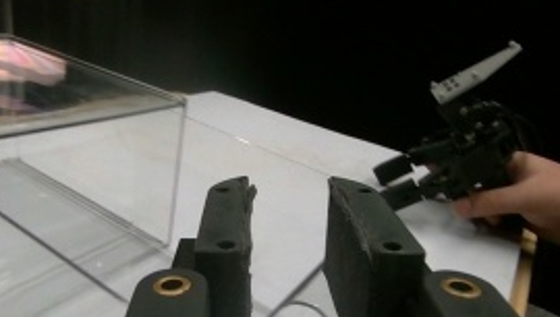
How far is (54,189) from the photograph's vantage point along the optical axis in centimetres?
22.6

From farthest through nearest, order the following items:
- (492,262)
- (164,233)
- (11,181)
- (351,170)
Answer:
(351,170) > (492,262) > (164,233) > (11,181)

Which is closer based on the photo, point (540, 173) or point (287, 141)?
point (540, 173)

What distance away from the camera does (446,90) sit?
43.5cm

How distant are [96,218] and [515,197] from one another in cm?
36.3

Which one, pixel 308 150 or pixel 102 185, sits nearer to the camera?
pixel 102 185

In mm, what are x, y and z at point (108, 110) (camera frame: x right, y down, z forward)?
(-91, -25, 235)

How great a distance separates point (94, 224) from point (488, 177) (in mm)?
347

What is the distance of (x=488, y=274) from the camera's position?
38.7 cm

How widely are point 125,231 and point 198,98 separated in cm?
46.4

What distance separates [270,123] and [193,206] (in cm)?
29.9

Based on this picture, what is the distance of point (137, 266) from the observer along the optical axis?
29.6 centimetres

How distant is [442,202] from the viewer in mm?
522

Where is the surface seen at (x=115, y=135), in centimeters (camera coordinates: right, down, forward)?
(-9.2, -1.3, 24.6)

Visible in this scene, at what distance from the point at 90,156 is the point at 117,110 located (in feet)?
0.094

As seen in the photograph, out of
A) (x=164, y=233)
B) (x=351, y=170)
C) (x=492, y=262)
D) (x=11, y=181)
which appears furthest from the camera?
(x=351, y=170)

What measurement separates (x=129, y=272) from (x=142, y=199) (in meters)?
0.050

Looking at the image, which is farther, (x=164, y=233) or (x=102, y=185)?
(x=164, y=233)

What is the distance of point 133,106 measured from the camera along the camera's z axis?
253 millimetres

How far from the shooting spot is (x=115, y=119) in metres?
0.236

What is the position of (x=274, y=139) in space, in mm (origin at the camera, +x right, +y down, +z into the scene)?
(-8, -24, 606)

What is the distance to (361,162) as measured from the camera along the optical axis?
59.4cm

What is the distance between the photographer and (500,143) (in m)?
0.421
